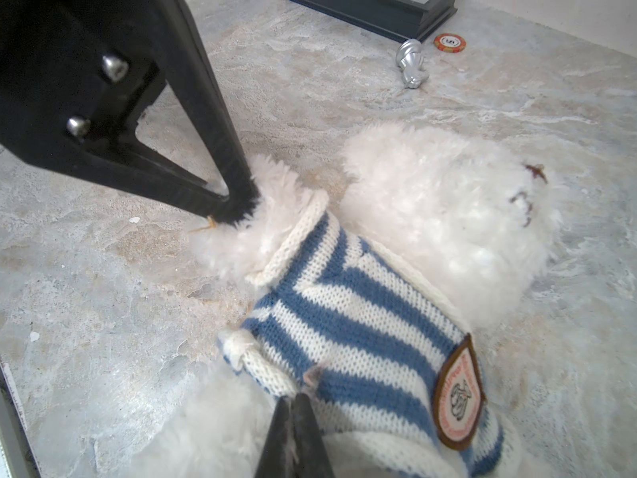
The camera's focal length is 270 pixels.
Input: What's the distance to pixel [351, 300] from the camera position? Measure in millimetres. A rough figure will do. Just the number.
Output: 108
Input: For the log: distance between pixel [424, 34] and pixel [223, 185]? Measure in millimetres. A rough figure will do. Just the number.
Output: 412
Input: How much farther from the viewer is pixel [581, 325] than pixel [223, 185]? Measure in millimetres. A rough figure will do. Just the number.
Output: 104
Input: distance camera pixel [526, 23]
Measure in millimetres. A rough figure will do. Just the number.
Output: 438
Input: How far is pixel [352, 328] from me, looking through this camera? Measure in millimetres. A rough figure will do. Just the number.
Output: 102
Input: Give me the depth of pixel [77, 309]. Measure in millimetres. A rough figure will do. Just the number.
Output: 186
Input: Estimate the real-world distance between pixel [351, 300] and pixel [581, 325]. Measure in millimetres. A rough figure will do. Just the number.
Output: 209
